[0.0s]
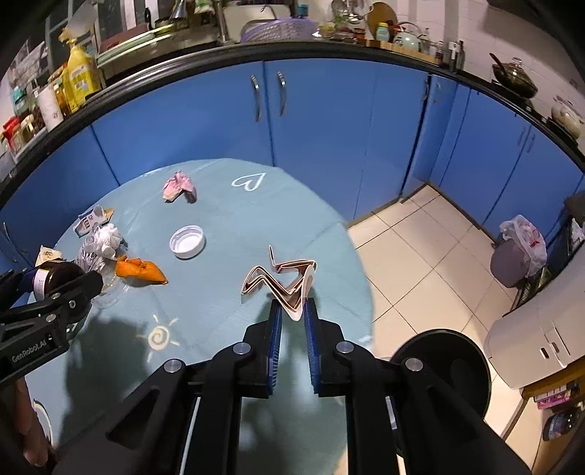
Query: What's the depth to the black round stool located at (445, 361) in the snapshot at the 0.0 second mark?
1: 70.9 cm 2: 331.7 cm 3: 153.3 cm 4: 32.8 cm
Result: 4
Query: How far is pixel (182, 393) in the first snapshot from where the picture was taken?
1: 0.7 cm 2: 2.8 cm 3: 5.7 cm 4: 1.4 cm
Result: 3
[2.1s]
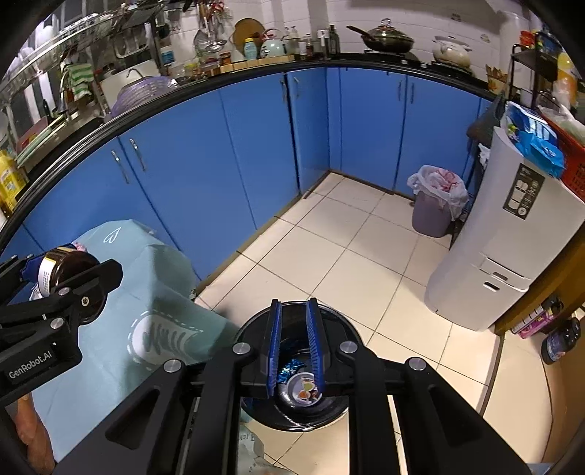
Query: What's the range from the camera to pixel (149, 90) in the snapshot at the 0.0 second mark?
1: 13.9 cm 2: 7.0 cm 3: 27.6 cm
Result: 3
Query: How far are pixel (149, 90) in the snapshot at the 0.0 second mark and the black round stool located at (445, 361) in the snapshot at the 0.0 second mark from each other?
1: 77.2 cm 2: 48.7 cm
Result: 1
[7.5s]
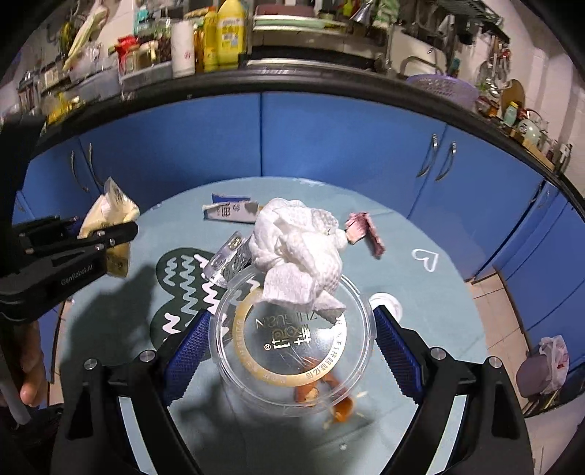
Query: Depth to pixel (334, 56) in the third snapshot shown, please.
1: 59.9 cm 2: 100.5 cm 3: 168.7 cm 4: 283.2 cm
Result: 1
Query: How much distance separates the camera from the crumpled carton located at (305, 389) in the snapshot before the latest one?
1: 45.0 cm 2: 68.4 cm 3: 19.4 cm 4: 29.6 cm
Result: 1
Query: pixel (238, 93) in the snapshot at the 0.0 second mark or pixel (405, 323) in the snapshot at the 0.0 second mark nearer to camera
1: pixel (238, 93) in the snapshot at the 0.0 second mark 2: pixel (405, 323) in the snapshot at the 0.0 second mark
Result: 1
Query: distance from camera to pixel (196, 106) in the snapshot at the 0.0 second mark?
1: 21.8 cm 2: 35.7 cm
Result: 2
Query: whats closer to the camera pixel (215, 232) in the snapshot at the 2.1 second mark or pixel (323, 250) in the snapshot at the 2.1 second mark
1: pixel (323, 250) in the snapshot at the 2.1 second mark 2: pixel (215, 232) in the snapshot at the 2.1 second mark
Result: 2
